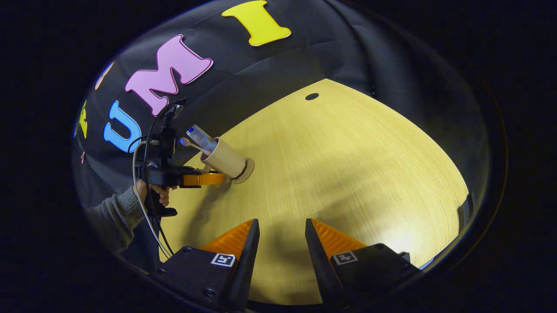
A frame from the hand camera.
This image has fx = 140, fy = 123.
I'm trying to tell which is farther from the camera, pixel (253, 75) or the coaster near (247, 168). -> pixel (253, 75)
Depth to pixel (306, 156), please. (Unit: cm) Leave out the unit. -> 28.3
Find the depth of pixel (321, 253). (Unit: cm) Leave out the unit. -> 7.7
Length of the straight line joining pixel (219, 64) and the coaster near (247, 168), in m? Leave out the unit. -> 0.438
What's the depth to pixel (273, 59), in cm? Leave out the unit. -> 39.5
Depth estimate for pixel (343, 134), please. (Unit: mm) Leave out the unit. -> 265
